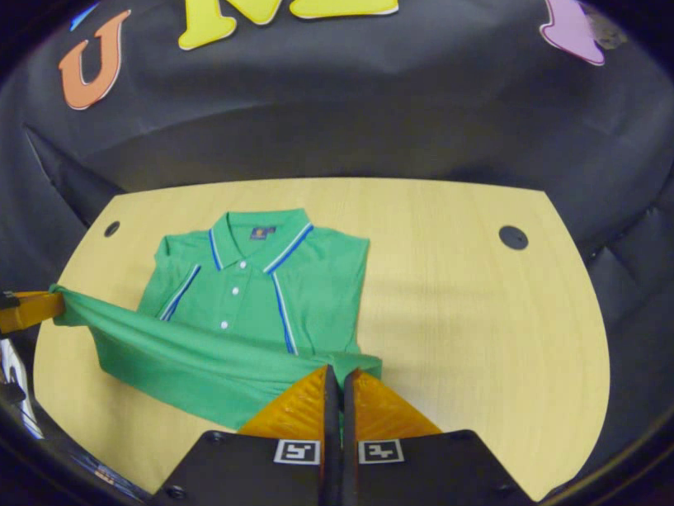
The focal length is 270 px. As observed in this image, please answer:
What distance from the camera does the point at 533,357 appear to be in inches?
9.39

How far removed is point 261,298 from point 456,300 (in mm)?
253

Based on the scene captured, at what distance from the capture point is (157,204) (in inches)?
19.76

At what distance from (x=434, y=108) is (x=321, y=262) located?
0.317m

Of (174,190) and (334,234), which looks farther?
(174,190)

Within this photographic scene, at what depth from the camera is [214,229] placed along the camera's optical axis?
41.7cm

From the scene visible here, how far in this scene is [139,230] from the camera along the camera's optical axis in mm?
447

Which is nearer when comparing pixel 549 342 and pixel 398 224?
pixel 549 342

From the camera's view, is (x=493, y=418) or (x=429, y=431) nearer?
(x=429, y=431)

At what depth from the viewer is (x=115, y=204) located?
53.2cm

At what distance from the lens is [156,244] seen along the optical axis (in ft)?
1.364

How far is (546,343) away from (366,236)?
32.0 centimetres

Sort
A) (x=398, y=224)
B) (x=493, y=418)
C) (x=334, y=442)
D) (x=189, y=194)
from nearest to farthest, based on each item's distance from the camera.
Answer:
(x=334, y=442), (x=493, y=418), (x=398, y=224), (x=189, y=194)

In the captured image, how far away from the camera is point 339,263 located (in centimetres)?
36.3

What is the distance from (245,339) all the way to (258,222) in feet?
0.738

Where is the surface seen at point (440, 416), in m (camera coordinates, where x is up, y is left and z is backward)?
(-0.199, -0.113, -0.217)

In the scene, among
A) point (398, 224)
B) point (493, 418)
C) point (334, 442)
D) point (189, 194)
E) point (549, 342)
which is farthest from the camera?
point (189, 194)

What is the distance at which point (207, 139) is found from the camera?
0.415m

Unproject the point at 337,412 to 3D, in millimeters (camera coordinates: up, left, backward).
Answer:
(-78, -1, -95)

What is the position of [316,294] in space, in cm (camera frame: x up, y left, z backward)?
(-5.9, 2.6, -33.2)

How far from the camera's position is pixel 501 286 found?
313 millimetres

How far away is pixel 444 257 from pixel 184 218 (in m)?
0.472

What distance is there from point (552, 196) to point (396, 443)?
2.047 feet
